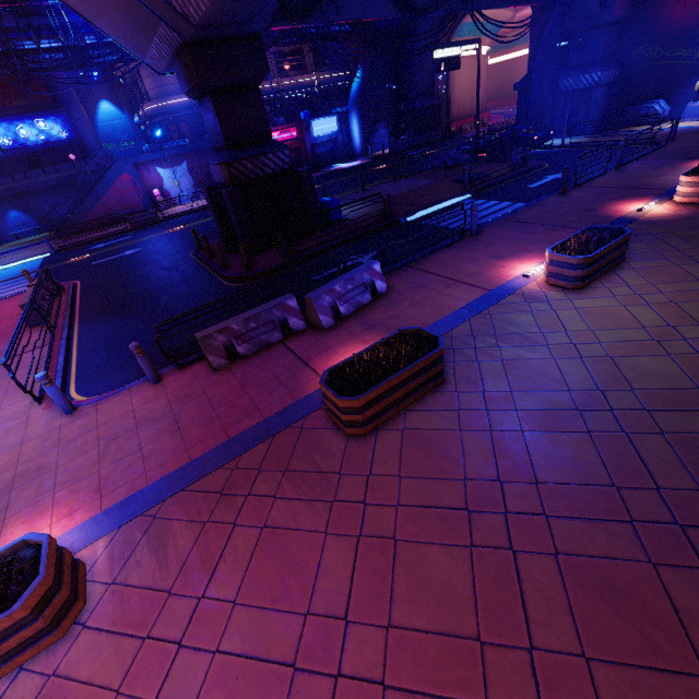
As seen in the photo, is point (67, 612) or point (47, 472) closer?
point (67, 612)

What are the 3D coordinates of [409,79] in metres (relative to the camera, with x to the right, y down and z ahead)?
(6.60, -29.97, 38.75)

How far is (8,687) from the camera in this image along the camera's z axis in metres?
3.72

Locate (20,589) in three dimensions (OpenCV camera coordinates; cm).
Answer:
(-349, 254, 371)

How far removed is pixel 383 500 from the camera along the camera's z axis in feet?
15.5

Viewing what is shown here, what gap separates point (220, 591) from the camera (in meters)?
4.13

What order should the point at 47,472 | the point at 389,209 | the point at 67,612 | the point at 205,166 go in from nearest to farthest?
the point at 67,612 → the point at 47,472 → the point at 389,209 → the point at 205,166

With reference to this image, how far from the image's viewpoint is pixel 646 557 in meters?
3.66

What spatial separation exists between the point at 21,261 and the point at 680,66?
4645cm

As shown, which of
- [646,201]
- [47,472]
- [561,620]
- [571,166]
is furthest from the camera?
[571,166]

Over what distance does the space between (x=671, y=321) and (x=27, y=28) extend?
117 feet

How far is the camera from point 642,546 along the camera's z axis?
12.3ft

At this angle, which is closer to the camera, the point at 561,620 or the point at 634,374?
the point at 561,620

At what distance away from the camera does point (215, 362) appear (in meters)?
8.02

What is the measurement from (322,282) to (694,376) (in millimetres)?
9432

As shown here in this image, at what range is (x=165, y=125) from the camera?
38.0 meters

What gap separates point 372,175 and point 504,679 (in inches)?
1235

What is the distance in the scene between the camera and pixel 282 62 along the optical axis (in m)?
40.1

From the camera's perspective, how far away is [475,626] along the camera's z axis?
3441 mm

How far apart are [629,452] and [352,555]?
3880mm

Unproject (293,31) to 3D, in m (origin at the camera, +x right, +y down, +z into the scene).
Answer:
(-4.80, -27.16, 29.81)

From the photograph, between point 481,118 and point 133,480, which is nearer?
point 133,480

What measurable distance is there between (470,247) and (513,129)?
17.8m
